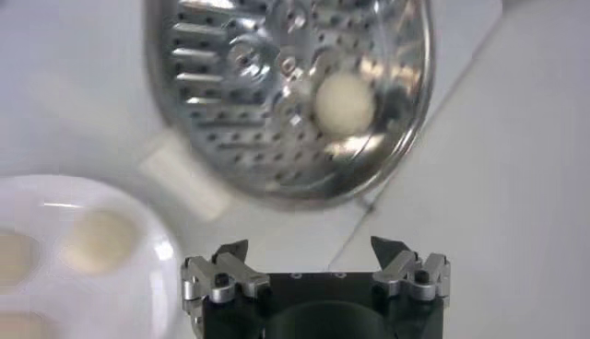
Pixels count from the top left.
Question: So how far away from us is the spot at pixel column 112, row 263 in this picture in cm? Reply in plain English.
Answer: About 41.9 cm.

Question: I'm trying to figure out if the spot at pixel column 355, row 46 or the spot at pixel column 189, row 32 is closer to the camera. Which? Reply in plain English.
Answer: The spot at pixel column 189, row 32, by the look of it.

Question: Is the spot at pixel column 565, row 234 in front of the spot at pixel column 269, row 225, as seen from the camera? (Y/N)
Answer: Y.

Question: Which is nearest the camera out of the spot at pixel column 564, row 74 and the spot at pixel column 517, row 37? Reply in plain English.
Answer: The spot at pixel column 564, row 74 is the nearer one.

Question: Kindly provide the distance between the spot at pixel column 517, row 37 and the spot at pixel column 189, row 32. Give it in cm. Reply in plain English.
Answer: roughly 68.2 cm

